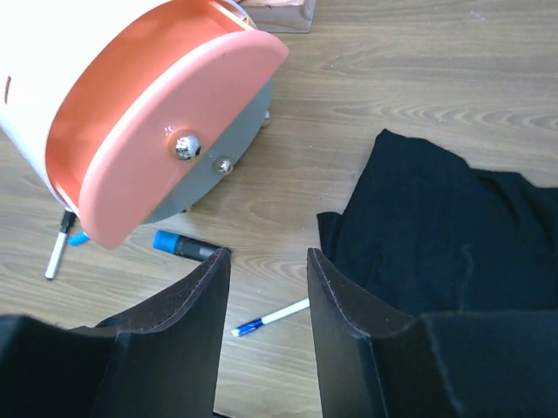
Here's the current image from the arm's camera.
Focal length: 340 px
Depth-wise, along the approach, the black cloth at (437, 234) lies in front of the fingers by 139 mm.
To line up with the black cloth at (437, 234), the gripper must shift right.
